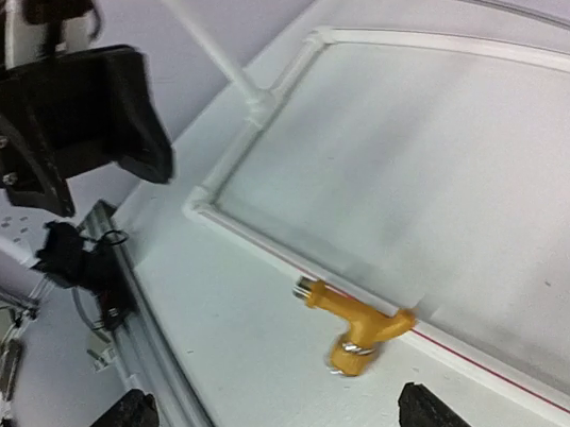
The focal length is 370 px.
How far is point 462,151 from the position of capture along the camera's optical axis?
38.3 cm

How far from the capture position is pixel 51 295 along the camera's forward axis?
2.266ft

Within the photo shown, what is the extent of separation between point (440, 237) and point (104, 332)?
516 mm

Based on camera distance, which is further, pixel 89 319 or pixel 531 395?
pixel 89 319

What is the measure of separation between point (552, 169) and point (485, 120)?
103mm

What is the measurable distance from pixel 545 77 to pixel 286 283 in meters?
0.42

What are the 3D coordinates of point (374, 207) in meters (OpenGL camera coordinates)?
(0.102, 0.007, -0.409)

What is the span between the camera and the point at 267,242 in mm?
459

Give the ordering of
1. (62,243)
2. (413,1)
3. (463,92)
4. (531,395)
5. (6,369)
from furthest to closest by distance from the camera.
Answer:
(6,369) → (413,1) → (62,243) → (463,92) → (531,395)

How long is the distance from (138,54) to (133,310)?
0.45 m

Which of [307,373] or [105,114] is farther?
[307,373]

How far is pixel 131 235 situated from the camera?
0.63 meters

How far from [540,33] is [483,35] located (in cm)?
9.0

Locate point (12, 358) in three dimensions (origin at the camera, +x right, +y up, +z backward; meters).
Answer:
(-0.642, -0.338, -0.649)

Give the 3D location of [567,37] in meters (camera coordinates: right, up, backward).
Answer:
(0.402, 0.253, -0.374)

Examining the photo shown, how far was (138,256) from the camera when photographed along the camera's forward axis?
0.59 metres

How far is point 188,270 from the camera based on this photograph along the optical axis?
0.51 metres

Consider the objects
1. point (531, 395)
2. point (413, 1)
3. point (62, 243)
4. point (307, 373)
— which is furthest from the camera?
point (413, 1)

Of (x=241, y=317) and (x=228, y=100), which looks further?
(x=228, y=100)

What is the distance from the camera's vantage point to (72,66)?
0.517 ft

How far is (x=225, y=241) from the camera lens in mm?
502

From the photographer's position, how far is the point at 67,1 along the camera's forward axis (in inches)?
5.57

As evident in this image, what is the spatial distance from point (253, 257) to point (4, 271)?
1.942ft
